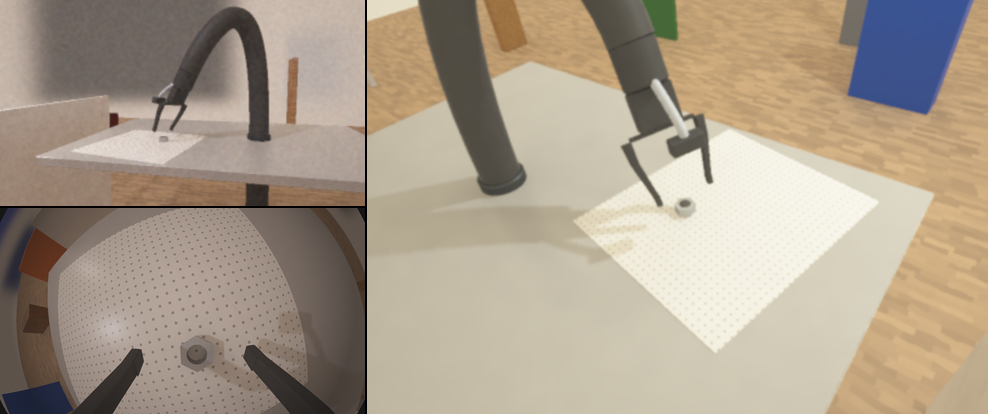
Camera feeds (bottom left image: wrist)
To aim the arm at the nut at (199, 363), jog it 7 millimetres right and 24 millimetres down.
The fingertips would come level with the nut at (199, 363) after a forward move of 19 millimetres.
